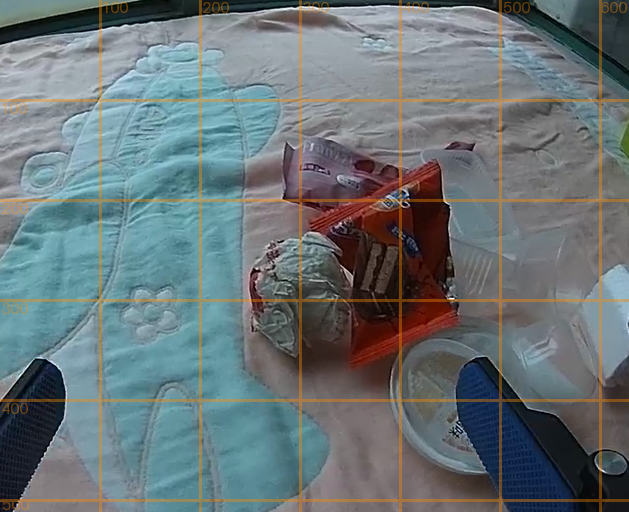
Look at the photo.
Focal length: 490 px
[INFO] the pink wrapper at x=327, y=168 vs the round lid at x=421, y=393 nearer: The round lid.
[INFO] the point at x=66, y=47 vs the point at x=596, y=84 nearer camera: The point at x=66, y=47.
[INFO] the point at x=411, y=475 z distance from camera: 229 mm.
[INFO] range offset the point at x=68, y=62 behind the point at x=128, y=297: 194 mm.
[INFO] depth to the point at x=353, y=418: 249 mm.
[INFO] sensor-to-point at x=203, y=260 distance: 311 mm.
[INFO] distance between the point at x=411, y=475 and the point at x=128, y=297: 195 mm.
